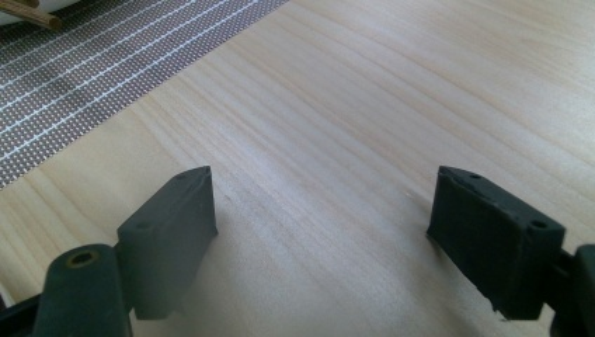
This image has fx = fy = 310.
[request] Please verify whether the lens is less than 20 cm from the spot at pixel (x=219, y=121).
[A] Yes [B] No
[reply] A
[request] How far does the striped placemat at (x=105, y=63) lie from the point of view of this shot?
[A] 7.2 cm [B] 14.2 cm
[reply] B
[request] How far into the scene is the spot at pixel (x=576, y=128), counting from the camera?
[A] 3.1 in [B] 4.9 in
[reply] B
